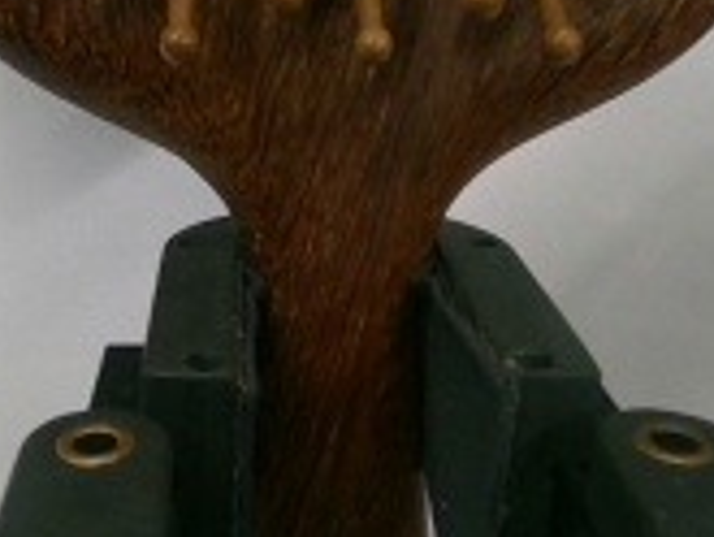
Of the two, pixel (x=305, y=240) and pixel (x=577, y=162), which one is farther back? pixel (x=577, y=162)
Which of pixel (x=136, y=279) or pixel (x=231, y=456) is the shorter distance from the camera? Pixel (x=231, y=456), it seems.
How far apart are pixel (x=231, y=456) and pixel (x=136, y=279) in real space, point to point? Roughly 5.9 in.
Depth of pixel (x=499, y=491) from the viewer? Roughly 2.9 in.
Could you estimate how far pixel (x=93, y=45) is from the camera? Depth: 3.2 in.
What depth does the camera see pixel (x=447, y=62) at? It's 3.4 in away.
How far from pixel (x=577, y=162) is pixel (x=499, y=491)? Approximately 7.2 in.
